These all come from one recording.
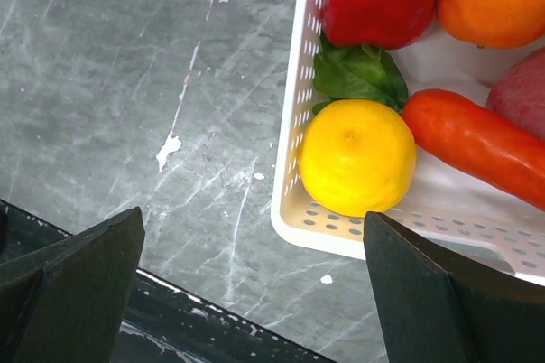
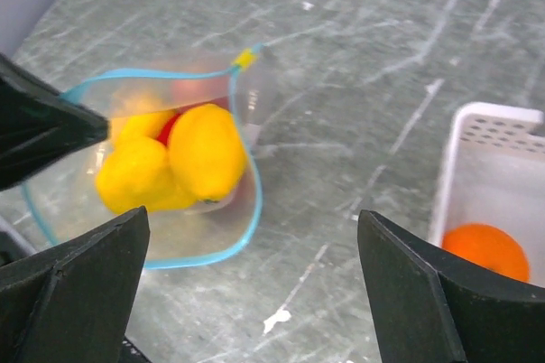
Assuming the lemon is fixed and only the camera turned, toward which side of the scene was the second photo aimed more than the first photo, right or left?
Right

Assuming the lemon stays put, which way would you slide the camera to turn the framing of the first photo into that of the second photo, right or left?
Right

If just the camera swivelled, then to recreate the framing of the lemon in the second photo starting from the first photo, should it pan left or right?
Right

